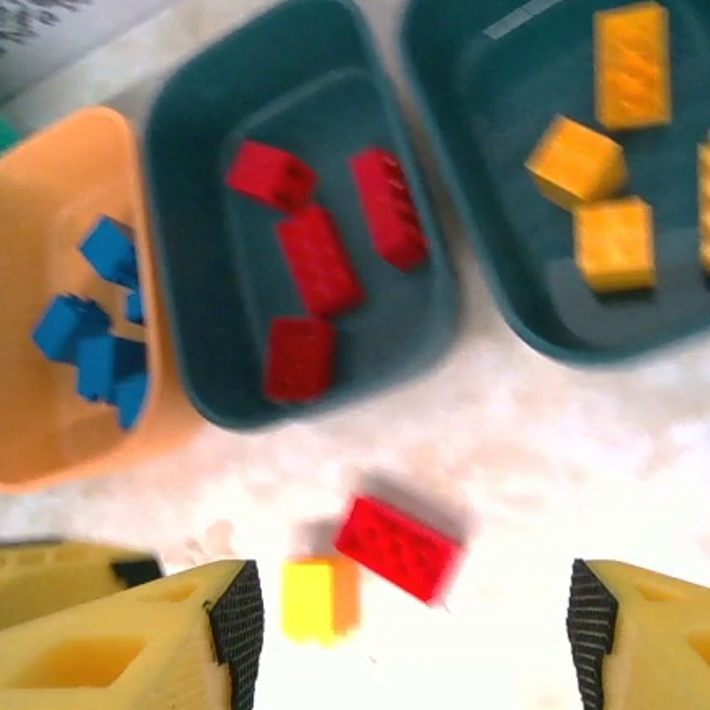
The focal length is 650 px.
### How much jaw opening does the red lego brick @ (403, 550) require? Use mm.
~35 millimetres

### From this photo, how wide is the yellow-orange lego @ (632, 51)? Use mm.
~36 millimetres

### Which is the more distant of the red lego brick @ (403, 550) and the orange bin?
The orange bin

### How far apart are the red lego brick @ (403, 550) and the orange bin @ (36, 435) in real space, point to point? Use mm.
~291 millimetres

